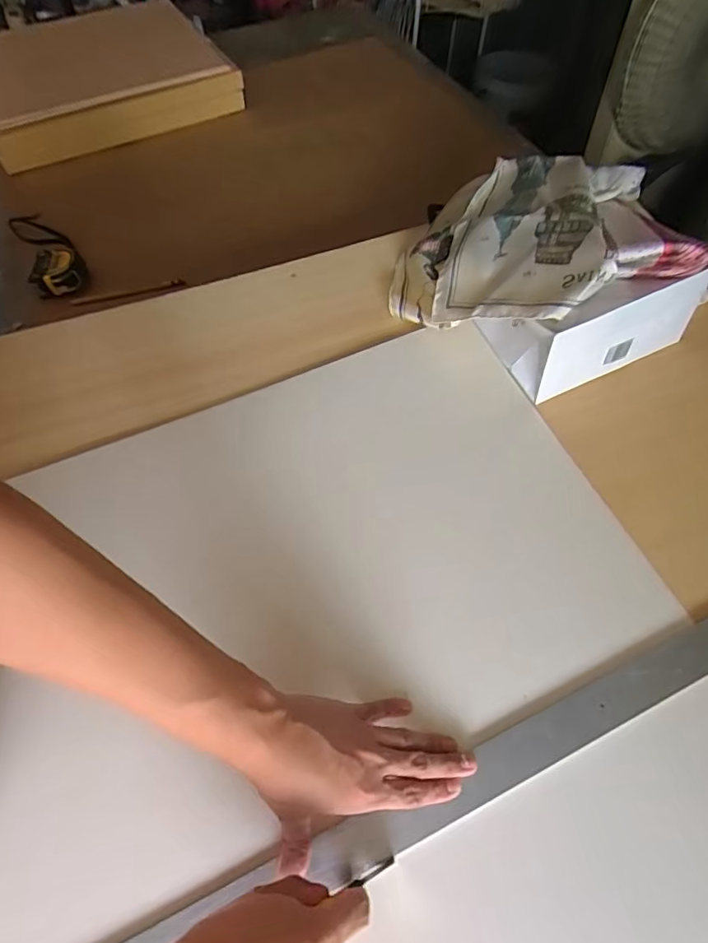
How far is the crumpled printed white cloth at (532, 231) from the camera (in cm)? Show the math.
Endpoints: (390, 284), (617, 267)
Real span ≈ 26.1 cm
Span in pixels = √((617 − 390)² + (284 − 267)²) = 228 px
Focal length ≈ 540 px
Depth = focal length × real span / span in pixels = 540 × 26.1 / 228 = 61.8 cm
